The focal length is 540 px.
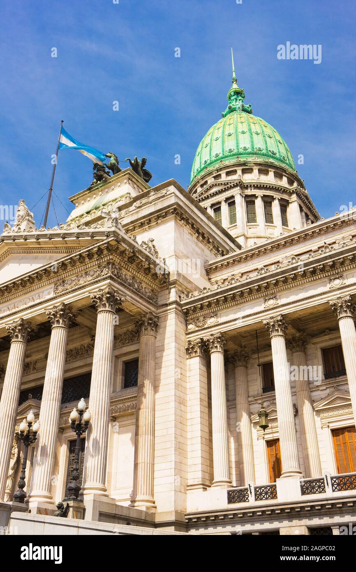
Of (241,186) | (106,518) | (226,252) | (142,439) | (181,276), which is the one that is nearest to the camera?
(106,518)

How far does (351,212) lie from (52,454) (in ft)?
67.7

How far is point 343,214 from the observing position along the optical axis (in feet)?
102

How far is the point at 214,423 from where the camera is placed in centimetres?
2511

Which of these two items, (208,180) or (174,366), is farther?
(208,180)

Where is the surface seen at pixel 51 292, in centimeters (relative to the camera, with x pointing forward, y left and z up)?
(2723, 642, -32)

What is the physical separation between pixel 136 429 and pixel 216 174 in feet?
127

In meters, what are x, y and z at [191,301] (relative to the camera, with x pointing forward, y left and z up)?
(27.92, -0.69, -0.78)

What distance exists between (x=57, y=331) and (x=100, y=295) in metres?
2.81

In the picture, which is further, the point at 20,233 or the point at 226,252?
the point at 226,252

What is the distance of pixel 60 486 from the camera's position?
27891 mm

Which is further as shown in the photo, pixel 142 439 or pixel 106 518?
pixel 142 439

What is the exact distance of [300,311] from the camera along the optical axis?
81.8ft

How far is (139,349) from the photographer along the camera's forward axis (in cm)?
2809

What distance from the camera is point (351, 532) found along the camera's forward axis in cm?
1955

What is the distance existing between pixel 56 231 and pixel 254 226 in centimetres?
3005

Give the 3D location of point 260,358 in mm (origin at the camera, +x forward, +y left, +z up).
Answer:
(28234, -4344, -3805)

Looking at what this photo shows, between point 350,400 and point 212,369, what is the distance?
261 inches

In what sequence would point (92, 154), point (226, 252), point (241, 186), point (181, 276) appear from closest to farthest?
point (181, 276)
point (226, 252)
point (92, 154)
point (241, 186)

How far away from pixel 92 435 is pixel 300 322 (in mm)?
11354

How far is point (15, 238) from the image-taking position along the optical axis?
2972 cm

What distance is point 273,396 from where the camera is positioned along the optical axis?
26734 mm

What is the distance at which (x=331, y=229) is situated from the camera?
102 feet
